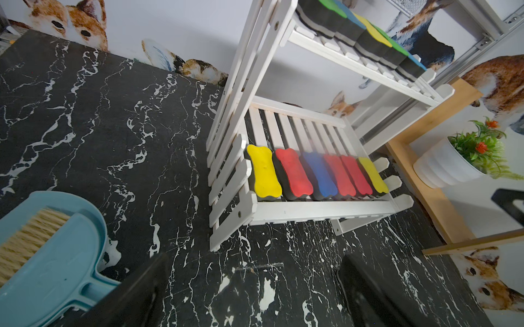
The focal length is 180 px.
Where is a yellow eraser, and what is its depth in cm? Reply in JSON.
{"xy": [268, 187], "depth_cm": 21.8}
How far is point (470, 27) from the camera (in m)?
0.535
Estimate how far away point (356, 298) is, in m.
0.077
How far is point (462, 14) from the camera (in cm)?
50.4
